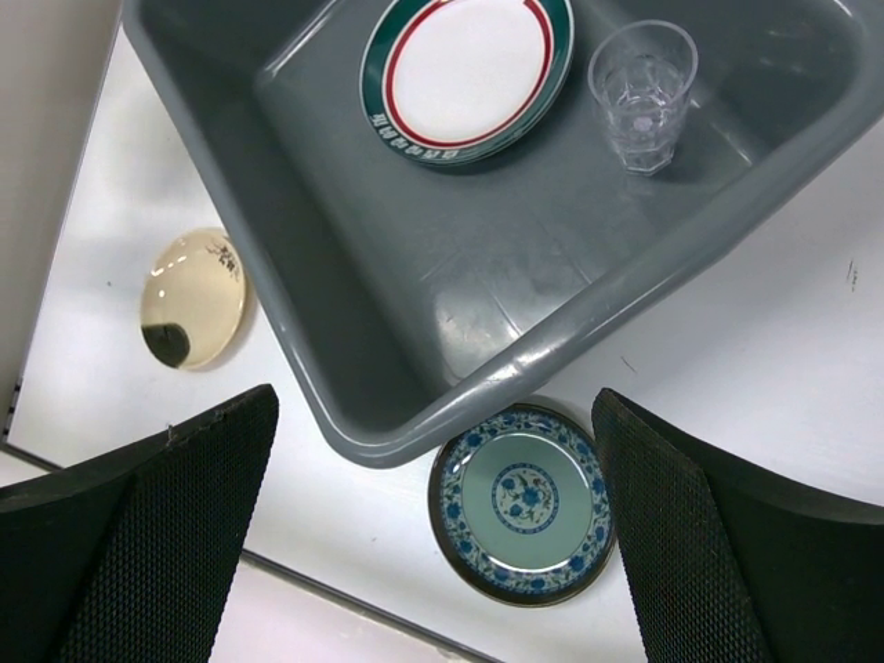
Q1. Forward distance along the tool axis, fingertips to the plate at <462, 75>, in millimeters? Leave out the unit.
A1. 409

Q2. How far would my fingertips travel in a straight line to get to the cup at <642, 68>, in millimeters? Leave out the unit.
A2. 310

